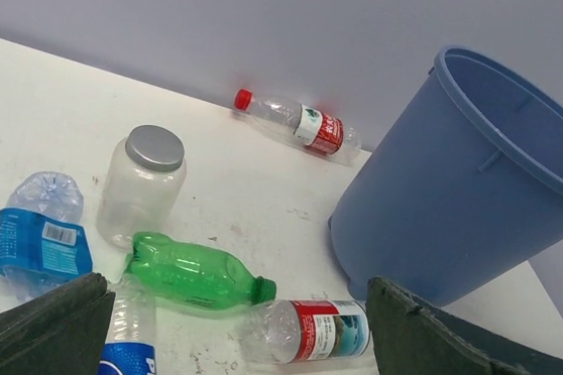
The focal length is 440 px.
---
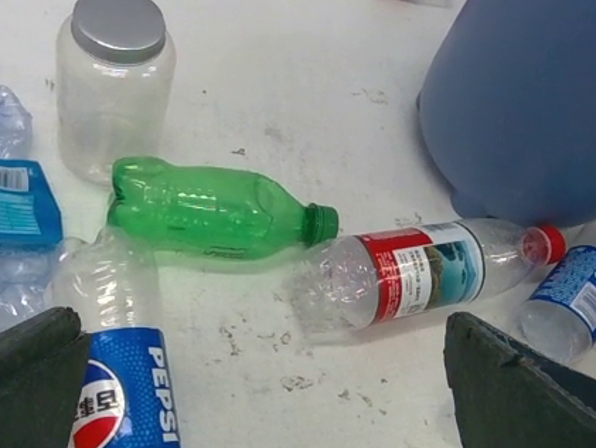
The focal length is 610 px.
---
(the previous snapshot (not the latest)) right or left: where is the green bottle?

left

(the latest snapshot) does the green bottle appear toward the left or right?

left

